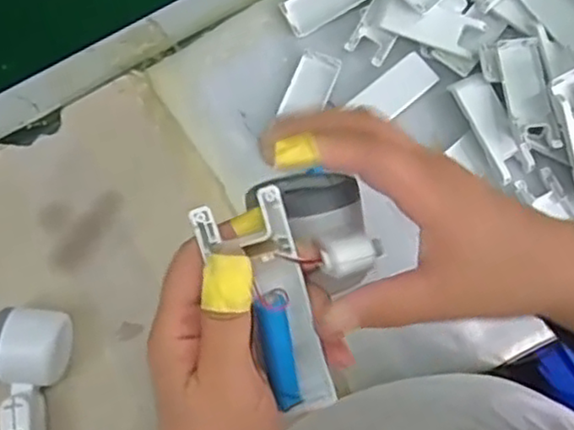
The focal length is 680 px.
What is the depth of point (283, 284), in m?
0.296
